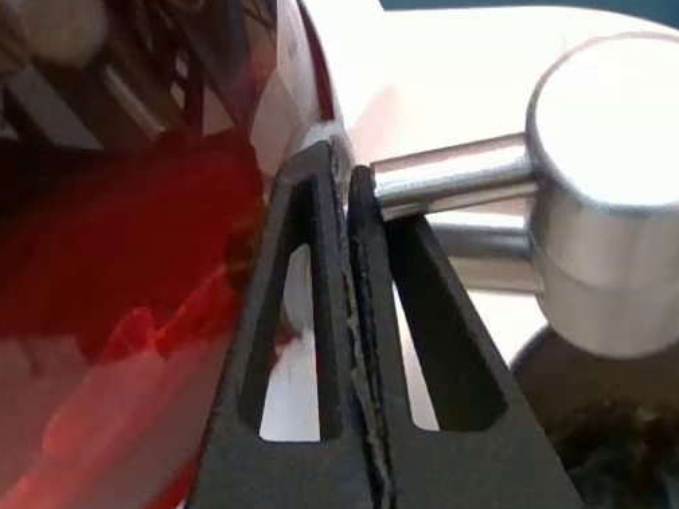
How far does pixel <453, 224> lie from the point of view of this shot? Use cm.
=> 11.9 cm
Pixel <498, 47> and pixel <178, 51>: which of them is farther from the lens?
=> Pixel <498, 47>
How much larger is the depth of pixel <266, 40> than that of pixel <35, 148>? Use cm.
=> 3.4 cm
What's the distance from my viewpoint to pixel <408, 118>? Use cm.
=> 47.3 cm
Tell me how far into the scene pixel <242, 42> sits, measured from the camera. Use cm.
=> 13.0 cm
